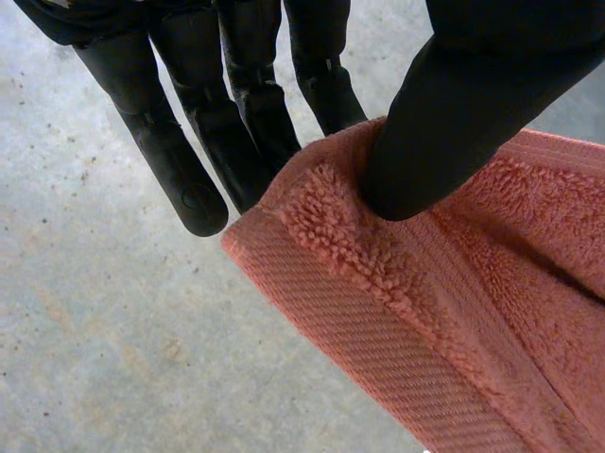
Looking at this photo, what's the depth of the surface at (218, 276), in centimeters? 66.7 cm.
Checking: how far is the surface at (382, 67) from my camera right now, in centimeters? 87.2 cm.
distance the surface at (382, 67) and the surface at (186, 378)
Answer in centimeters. 78.1 cm.
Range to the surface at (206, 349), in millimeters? 624 mm.
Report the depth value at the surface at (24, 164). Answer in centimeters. 69.3 cm.
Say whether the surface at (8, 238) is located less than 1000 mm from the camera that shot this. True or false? True.
